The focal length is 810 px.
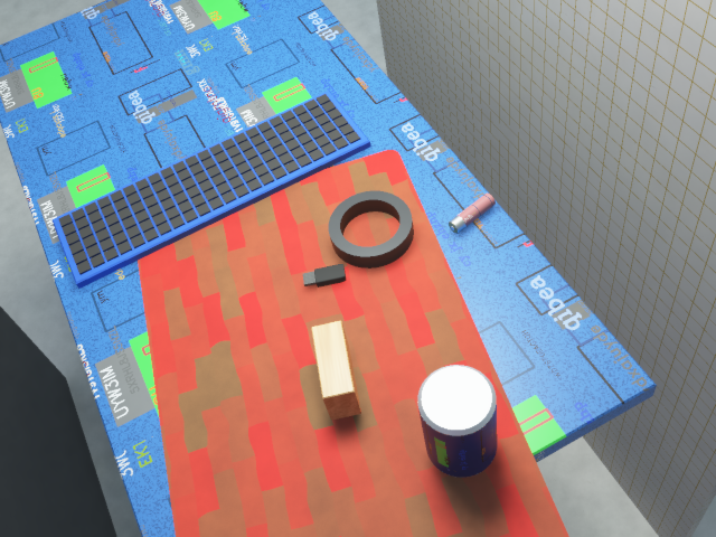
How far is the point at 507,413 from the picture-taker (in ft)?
2.833

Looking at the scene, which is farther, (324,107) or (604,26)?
(324,107)

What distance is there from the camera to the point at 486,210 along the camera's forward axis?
1.021 metres

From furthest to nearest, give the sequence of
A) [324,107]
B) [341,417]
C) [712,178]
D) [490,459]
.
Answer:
[324,107]
[712,178]
[341,417]
[490,459]

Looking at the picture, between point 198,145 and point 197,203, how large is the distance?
0.423 feet

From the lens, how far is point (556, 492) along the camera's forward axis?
5.725 feet

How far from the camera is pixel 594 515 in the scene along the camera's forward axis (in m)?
1.706

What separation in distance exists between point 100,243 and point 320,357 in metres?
0.383

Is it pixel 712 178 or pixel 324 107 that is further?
pixel 324 107

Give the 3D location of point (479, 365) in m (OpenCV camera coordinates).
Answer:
(0.135, 0.108, 0.902)

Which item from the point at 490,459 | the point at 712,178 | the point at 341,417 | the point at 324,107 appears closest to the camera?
the point at 490,459

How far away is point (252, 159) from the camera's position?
1.123 meters

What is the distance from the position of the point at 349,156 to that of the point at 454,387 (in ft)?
1.485

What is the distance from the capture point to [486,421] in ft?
2.450

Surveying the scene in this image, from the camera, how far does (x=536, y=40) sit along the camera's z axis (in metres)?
1.183

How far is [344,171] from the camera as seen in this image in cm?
110.5

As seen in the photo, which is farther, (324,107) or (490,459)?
(324,107)

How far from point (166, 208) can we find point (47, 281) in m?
1.375

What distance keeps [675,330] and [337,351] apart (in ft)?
1.947

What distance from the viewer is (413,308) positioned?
3.147 ft

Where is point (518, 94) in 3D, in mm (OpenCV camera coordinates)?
(261, -283, 1316)

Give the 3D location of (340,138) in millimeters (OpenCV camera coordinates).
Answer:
(-24, -181, 1127)

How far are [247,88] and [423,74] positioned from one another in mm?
543
